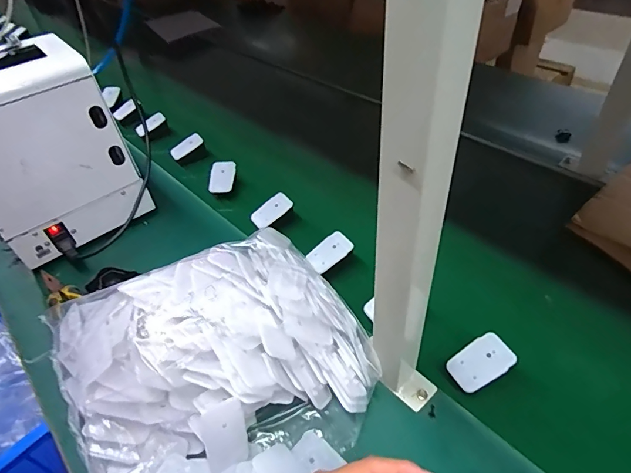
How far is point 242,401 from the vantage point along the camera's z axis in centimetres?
42.4

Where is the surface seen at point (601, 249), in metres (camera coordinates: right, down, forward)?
(0.415, 0.019, 0.598)

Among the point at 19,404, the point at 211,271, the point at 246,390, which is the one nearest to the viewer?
the point at 246,390

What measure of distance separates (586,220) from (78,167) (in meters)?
0.77

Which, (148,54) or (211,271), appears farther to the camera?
(148,54)

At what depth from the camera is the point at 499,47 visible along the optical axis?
159.5cm

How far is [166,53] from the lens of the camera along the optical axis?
57.83 inches

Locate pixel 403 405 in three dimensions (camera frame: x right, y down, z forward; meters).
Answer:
(0.099, 0.190, 0.463)

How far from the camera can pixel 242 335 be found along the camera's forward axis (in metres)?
0.43

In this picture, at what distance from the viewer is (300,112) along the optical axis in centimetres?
174.4

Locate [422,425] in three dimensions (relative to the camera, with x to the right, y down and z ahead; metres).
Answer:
(0.114, 0.202, 0.441)

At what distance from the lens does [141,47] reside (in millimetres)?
1453

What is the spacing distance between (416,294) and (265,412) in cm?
23.2

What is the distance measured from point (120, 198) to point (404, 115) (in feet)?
1.86

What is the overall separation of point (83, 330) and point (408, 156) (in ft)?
1.41

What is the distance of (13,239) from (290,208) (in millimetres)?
410

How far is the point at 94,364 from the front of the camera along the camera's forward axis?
0.44 m

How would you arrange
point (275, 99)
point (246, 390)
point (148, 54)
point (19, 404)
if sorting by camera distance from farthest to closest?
point (275, 99) → point (148, 54) → point (19, 404) → point (246, 390)

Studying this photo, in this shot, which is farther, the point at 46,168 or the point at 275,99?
the point at 275,99

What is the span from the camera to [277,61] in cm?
158.6

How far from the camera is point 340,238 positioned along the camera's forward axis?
1.996ft

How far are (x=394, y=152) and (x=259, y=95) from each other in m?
1.49

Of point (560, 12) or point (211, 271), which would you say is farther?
point (560, 12)
